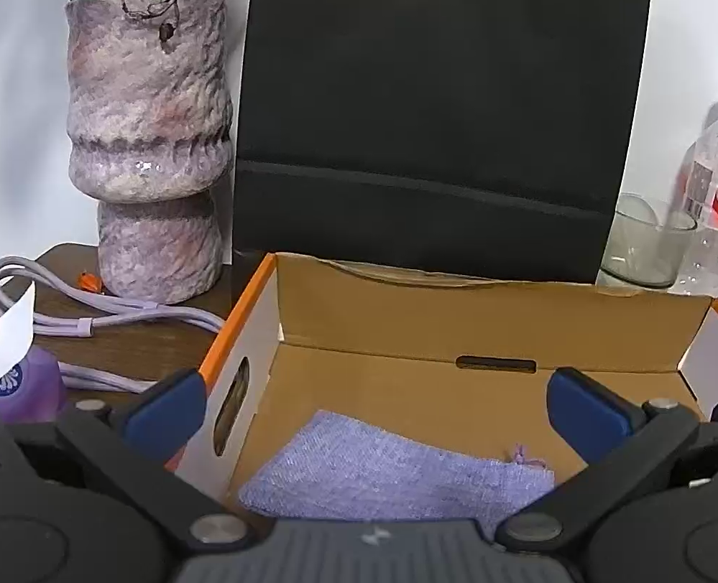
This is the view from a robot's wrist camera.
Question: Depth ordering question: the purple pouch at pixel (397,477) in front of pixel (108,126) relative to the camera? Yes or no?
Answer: yes

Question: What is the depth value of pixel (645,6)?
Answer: around 25.2 centimetres

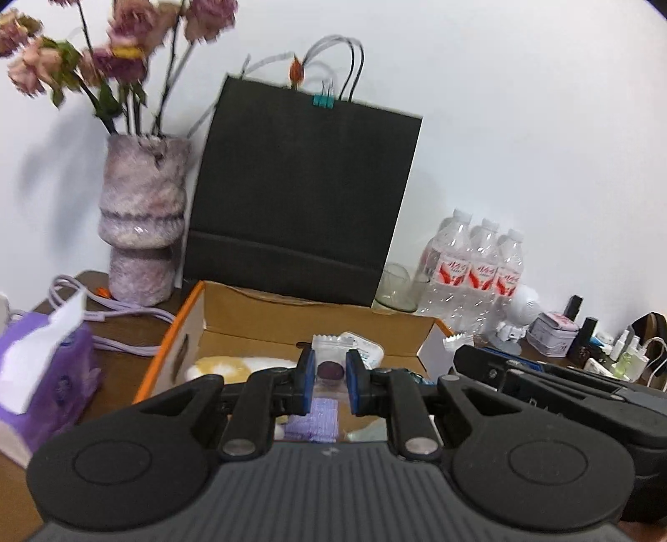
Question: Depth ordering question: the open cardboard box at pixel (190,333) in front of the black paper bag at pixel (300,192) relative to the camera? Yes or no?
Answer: yes

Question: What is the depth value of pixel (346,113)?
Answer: around 33.8 centimetres

